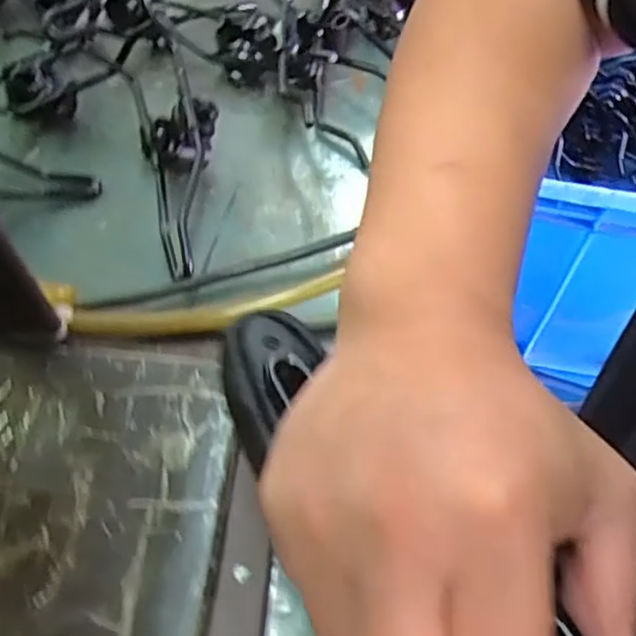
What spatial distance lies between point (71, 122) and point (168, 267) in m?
0.154

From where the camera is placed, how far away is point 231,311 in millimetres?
418

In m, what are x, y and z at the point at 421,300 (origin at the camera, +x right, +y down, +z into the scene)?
(0.034, -0.006, 0.219)

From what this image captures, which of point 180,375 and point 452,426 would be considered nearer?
point 452,426

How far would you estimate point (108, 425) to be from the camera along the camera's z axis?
1.193 ft

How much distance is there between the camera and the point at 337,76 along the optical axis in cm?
54.2

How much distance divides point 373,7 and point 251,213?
21.3 centimetres

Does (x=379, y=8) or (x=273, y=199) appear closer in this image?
(x=273, y=199)

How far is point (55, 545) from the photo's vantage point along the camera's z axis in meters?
0.332

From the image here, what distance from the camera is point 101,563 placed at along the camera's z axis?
1.081 ft

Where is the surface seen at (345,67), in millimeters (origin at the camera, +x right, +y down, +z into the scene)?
(22, -201, 534)

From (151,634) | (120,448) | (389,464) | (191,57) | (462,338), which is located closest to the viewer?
(389,464)

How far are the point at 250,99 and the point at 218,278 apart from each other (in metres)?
0.177

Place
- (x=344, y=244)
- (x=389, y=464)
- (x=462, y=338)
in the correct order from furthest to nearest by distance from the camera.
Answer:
(x=344, y=244)
(x=462, y=338)
(x=389, y=464)

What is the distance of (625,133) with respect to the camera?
2.625ft

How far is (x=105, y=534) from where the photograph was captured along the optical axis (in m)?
0.336

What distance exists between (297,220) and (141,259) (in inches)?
4.47

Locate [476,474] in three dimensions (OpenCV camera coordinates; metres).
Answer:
(0.039, 0.038, 0.162)

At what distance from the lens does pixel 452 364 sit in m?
0.200

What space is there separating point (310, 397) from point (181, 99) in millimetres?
317

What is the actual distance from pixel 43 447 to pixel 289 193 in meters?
0.240

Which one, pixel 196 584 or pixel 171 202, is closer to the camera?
pixel 196 584

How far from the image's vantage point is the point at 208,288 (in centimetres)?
43.7
